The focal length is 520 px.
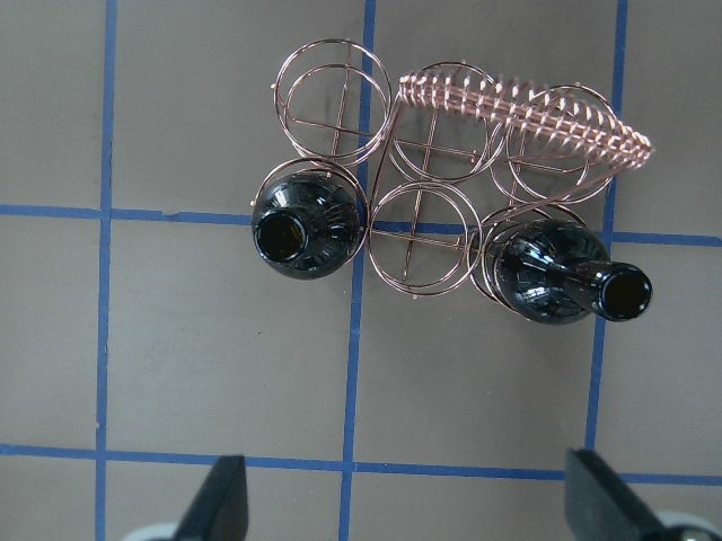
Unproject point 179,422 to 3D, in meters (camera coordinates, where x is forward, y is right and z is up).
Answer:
(0.513, -0.185, -0.153)

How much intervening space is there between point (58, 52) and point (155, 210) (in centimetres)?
17.2

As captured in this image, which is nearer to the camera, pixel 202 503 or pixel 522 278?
pixel 202 503

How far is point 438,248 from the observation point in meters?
0.500

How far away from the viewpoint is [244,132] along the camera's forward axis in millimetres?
493

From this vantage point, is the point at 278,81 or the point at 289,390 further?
the point at 289,390

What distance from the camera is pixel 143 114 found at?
0.491m

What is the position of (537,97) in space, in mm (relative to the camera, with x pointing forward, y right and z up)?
(174, 57, 57)

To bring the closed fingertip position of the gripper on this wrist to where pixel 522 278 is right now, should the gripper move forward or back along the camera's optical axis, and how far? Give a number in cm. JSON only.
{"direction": "forward", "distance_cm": 18.2}

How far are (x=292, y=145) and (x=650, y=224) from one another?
0.350m

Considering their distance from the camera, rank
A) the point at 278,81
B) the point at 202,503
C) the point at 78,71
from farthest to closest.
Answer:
the point at 78,71
the point at 278,81
the point at 202,503

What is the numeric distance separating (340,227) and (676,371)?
0.388 meters

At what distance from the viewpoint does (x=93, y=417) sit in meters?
0.512

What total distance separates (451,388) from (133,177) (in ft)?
1.205

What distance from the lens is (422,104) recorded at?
0.184 metres

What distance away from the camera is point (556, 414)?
0.512 metres

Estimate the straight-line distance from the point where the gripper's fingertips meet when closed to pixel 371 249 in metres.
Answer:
0.334

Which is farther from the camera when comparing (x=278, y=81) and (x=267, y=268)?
(x=267, y=268)

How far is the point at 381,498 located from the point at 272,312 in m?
0.215

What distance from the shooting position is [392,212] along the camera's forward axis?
498 mm

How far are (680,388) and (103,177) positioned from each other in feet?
1.955

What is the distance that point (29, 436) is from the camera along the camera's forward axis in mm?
514

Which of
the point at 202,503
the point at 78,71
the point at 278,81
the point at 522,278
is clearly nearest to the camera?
the point at 202,503

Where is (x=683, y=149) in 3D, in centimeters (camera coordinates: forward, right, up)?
(49.4, 30.0, 11.2)

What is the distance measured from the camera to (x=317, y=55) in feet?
1.601

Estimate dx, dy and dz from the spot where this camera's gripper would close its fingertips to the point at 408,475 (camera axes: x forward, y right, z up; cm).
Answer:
(35.7, 3.0, -14.6)

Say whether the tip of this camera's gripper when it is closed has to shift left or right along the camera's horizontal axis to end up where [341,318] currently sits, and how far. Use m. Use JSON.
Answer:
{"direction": "left", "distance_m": 0.037}
